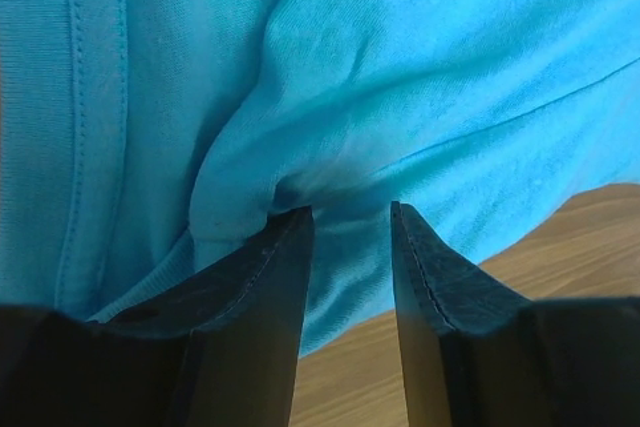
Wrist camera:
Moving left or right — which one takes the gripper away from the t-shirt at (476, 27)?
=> Left.
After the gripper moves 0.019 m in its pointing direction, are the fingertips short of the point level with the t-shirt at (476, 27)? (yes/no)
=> Yes.
